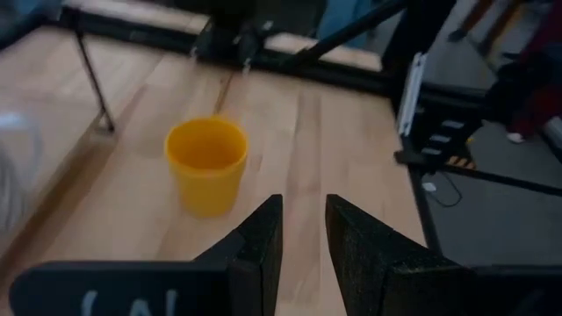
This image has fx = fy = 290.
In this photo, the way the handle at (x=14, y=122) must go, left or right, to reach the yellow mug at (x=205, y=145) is right.
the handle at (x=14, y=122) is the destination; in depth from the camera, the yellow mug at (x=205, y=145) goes closer
